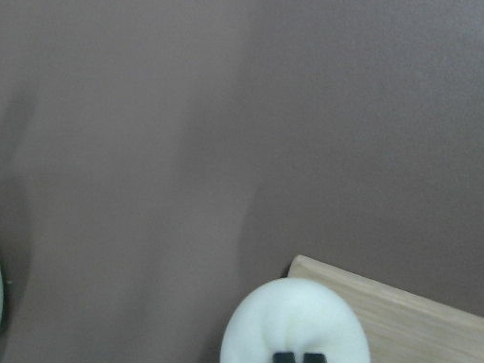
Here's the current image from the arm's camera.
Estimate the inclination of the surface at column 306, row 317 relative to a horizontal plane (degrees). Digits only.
31
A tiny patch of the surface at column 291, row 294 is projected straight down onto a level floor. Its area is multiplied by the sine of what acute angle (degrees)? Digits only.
40
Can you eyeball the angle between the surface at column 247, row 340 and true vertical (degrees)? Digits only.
60
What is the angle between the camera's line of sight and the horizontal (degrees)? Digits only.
78
